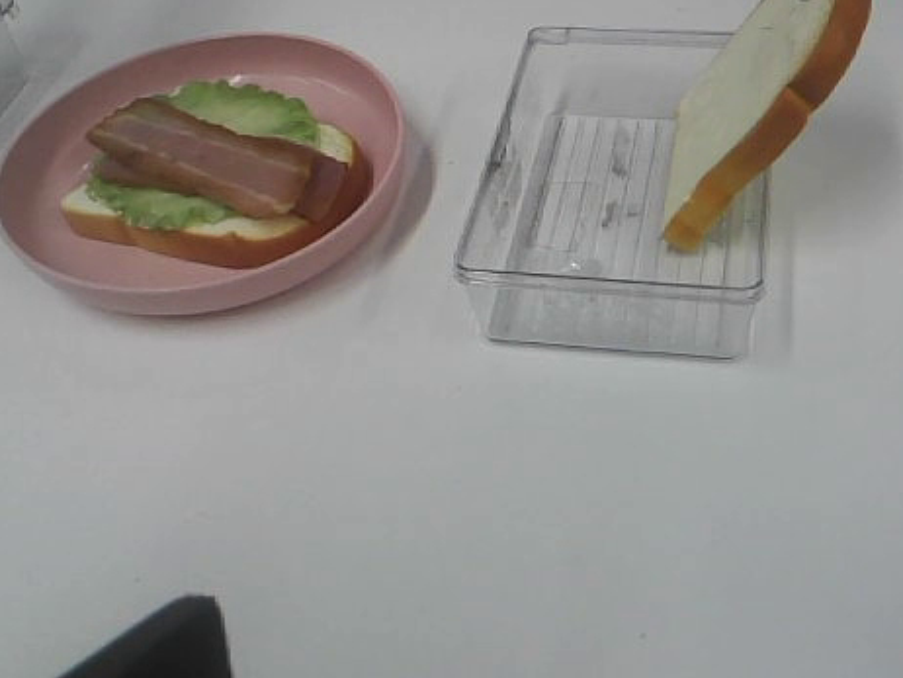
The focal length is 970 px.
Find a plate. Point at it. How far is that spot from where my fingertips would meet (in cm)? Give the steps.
Where the fingertips would meet: at (588, 647), depth: about 12.0 cm
Plate: at (348, 96), depth: about 54.7 cm
Forward = object depth - fingertip depth = 54.7 - 12.0 = 42.7 cm
Right of the fingertips: about -13.3 cm
Down from the fingertips: about -19.7 cm
Distance = sqrt(forward^2 + right^2 + down^2) = sqrt(42.7^2 + (-13.3)^2 + (-19.7)^2) = 48.9 cm
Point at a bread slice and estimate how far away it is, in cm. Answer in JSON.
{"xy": [778, 67], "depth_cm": 41.9}
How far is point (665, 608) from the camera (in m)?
0.363
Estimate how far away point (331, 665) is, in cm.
35.7
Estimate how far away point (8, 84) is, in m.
0.600
